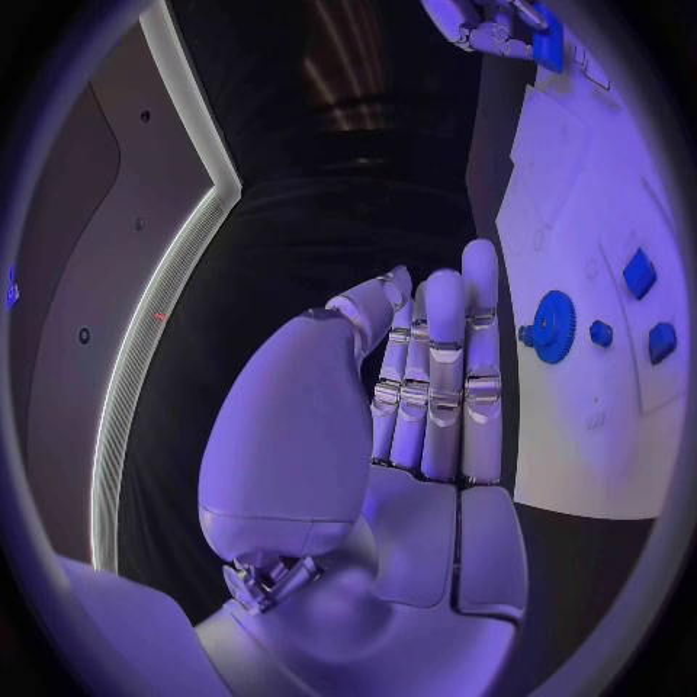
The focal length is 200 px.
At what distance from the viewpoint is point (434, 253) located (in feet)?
2.51

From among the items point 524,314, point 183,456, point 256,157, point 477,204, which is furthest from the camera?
point 256,157

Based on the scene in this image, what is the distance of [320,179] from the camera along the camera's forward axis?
3.343ft

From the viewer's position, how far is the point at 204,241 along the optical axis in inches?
40.40

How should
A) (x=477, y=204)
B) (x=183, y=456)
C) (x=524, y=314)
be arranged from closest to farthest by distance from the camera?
(x=524, y=314) < (x=477, y=204) < (x=183, y=456)

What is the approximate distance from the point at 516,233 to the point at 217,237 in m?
1.47

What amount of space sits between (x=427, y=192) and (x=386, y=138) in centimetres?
31.4

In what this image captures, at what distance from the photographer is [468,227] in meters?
0.79

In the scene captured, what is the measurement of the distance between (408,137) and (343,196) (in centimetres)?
43.4

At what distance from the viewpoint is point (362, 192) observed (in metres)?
0.93

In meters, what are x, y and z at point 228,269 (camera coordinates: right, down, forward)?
(-0.663, -0.355, 0.921)

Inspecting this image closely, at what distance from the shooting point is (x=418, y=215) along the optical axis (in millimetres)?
840

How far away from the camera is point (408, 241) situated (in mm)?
802

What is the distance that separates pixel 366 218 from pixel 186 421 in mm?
1137

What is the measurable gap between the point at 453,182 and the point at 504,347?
98.9 cm

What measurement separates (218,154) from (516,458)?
1.65 m

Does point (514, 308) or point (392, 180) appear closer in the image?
point (514, 308)

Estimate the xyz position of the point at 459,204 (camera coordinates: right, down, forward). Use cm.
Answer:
(56.0, -61.2, 83.4)

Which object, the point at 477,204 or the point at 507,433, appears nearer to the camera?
the point at 507,433

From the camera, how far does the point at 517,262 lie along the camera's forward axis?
234mm

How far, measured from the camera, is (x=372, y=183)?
3.091ft

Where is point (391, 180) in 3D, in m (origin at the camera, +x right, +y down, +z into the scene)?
(0.221, -0.759, 0.938)

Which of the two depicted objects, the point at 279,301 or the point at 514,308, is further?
the point at 279,301
